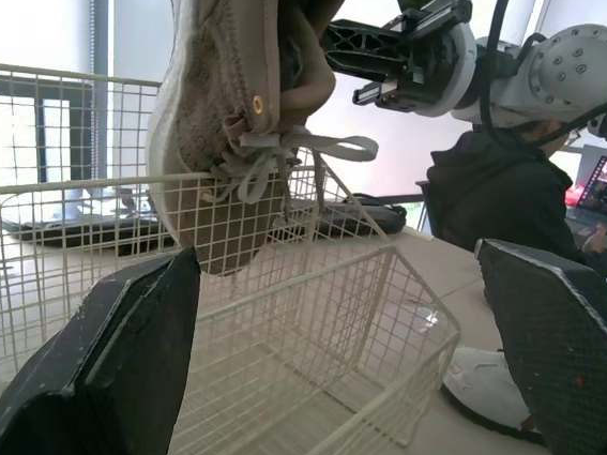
Query: Would you say pixel (319, 390) is behind pixel (518, 353), depth-wise, from the camera's view? True or false?
Result: True.
Query: How far is it from pixel (421, 52) over to pixel (605, 390)?
Result: 24.5 cm.
Query: Checking: how far is pixel (501, 441) from my camera right now?
Result: 34.3 cm.
Query: Which is nearer to the camera, would you say: pixel (421, 52) or pixel (458, 382)?
Result: Pixel (421, 52).
Query: How far away from the viewer does pixel (379, 79) sit?
Result: 27.5 cm.
